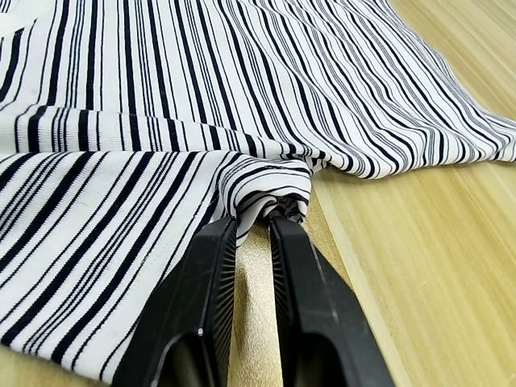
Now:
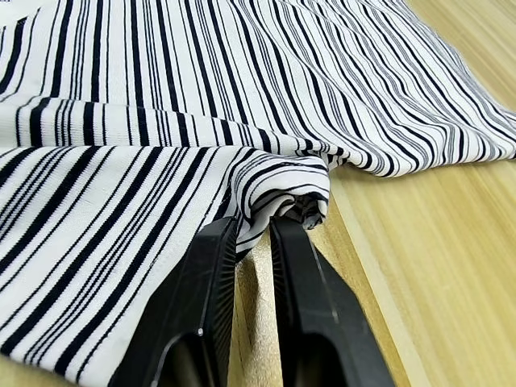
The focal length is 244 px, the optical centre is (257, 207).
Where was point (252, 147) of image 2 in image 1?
[239, 152]
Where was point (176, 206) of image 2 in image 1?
[166, 208]
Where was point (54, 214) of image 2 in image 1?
[51, 216]
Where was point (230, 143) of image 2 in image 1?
[218, 147]
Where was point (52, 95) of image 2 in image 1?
[48, 103]
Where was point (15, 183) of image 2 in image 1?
[14, 187]
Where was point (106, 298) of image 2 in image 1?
[100, 293]
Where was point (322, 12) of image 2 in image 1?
[310, 20]
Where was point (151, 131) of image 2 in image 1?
[142, 136]
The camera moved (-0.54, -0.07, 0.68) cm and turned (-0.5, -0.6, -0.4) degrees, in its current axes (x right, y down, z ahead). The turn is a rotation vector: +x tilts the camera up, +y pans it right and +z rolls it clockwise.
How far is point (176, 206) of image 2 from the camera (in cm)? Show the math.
Same point in image 1: (166, 208)
Lens distortion: small
Without the rotation = (166, 208) rotated by (0.5, 0.6, 0.4) degrees = (169, 205)
Shift in x = 169 − 176 = -7 px, too small to triangulate
Estimated depth ≈ 9.6 cm
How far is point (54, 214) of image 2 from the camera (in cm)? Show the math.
Same point in image 1: (51, 216)
Lens distortion: small
Without the rotation = (51, 216) rotated by (0.5, 0.6, 0.4) degrees = (55, 212)
Shift in y = 212 − 214 = -2 px, too small to triangulate
Estimated depth ≈ 8.5 cm
